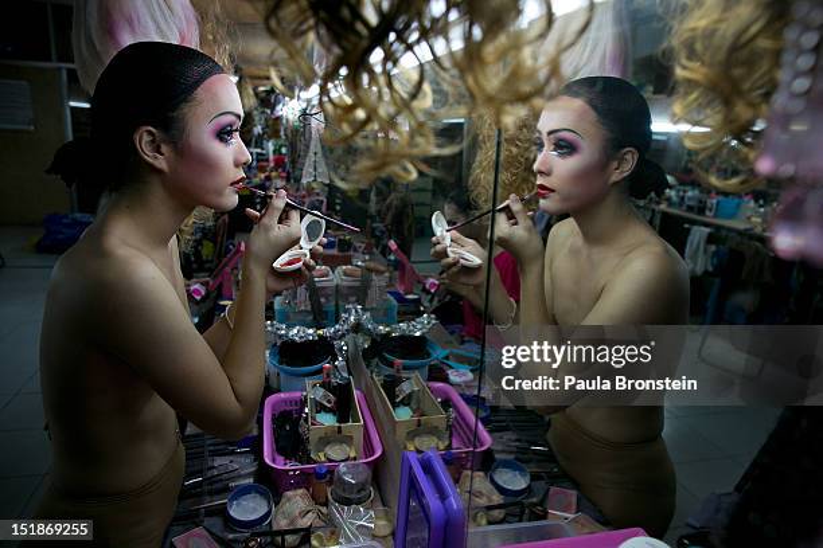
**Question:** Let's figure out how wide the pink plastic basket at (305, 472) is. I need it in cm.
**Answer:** 17.7 cm

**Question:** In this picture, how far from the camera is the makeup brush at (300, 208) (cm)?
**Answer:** 78.2 cm

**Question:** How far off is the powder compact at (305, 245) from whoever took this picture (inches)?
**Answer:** 33.7 in

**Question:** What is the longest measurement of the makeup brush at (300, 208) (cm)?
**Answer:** 17.5 cm

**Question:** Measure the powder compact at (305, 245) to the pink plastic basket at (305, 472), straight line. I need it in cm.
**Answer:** 34.0 cm

